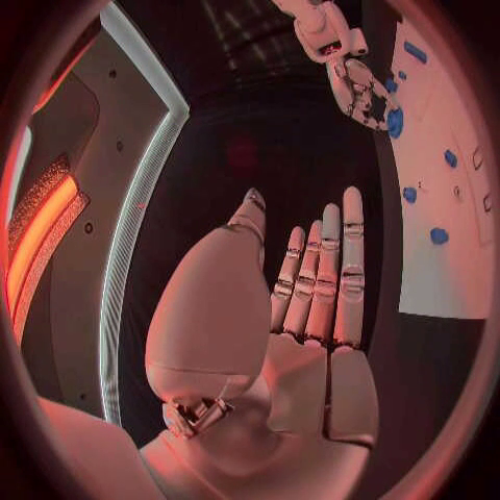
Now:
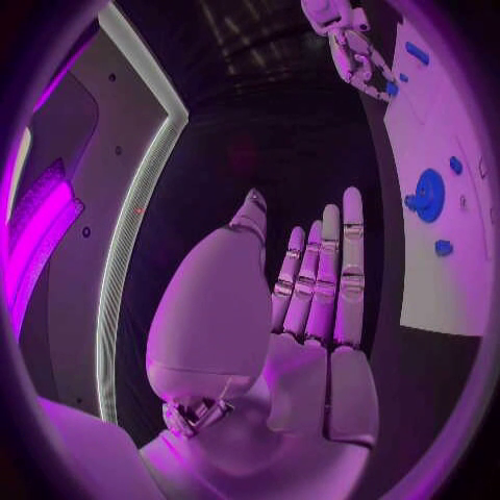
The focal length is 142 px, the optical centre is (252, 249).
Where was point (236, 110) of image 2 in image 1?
[237, 106]
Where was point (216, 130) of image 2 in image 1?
[217, 126]
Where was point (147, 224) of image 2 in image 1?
[148, 220]
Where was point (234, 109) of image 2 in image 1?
[235, 105]
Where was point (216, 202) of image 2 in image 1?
[217, 197]
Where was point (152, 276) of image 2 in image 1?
[154, 272]
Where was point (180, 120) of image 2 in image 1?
[181, 115]
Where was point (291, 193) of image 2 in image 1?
[292, 188]
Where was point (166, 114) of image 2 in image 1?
[167, 109]
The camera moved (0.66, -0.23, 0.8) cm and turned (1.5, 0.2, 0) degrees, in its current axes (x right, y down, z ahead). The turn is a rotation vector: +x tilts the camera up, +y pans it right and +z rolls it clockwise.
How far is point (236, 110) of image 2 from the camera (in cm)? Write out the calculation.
Match in image 1: (237, 106)
Lens distortion: small
With the camera's turn undone = (237, 106) rotated by (-1.5, -0.2, 0) degrees = (237, 113)
Disparity in y = 113 − 110 = 3 px, too small to triangulate
Estimated depth ≈ 104.2 cm
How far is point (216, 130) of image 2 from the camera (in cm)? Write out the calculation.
Match in image 1: (217, 126)
Lens distortion: too large to triangulate
Estimated depth ≈ 105.0 cm
